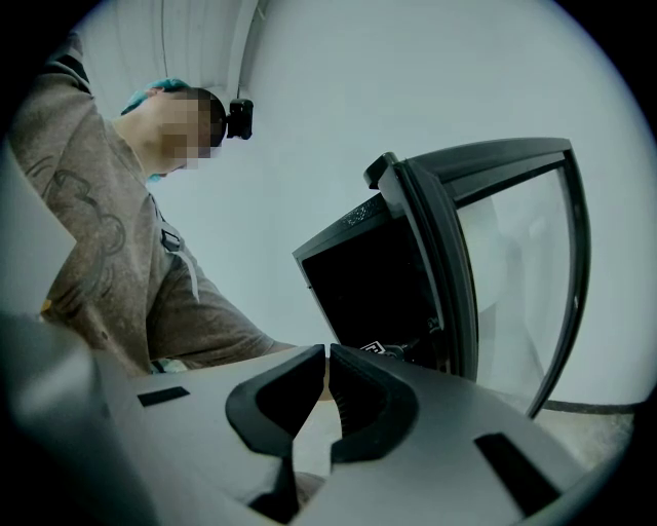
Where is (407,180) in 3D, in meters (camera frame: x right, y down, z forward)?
(0.045, -0.049, 0.077)

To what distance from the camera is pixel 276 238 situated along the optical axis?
1017 mm

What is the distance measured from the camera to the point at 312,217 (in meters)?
0.96

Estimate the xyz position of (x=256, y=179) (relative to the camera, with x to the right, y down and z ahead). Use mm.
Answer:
(-524, -625, 979)

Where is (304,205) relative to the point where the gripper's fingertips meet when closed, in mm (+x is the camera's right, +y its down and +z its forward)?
(-151, -444, 866)

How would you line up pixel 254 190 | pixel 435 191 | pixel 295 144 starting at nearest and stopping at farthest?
pixel 435 191, pixel 295 144, pixel 254 190

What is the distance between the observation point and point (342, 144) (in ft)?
2.13

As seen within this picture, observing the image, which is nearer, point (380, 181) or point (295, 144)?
point (380, 181)

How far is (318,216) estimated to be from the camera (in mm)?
910

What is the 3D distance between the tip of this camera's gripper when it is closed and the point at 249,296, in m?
0.95

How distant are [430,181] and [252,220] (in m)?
1.08

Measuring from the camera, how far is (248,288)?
2.988ft

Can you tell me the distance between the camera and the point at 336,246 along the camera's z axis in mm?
274

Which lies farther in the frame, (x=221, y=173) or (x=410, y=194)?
(x=221, y=173)

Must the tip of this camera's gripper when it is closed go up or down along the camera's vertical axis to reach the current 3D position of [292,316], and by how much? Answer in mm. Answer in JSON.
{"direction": "down", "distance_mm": 299}

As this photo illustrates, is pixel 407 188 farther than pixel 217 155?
No

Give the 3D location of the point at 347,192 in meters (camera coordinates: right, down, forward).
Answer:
(0.097, -0.373, 0.747)

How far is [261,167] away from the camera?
3.280 feet

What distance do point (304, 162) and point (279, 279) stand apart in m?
0.76

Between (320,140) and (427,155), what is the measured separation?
889mm

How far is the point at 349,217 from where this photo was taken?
211mm

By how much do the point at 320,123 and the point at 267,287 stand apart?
3.316 feet

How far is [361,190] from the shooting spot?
69.5 cm

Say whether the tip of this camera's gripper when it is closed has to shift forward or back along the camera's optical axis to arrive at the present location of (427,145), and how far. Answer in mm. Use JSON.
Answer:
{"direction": "forward", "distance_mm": 328}

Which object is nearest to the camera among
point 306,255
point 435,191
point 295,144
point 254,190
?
point 435,191

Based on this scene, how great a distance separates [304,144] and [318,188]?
297mm

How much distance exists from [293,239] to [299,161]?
0.52 m
